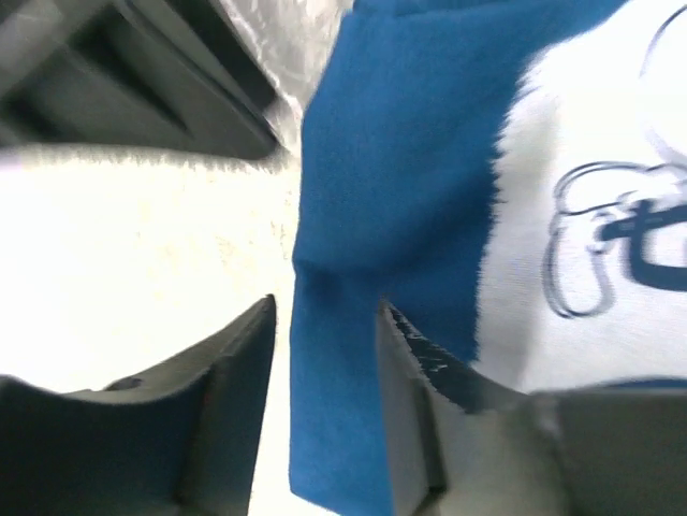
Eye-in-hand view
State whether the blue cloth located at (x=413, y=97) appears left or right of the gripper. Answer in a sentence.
To line up with the blue cloth, the gripper must shift right.
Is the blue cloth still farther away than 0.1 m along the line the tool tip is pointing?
Nope.
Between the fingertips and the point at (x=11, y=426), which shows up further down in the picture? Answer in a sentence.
In the picture, the point at (x=11, y=426) appears further down.
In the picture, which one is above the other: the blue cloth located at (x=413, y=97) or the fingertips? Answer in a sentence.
In the picture, the blue cloth located at (x=413, y=97) is above the fingertips.
